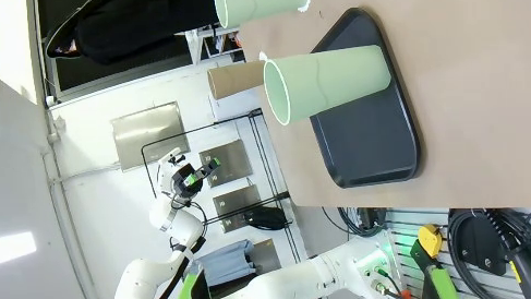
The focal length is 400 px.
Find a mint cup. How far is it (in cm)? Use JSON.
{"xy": [304, 85], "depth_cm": 47.1}
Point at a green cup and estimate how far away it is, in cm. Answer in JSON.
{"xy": [242, 0], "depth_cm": 62.7}
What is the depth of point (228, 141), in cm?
421.2
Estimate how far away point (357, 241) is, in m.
1.060
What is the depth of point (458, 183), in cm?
46.8
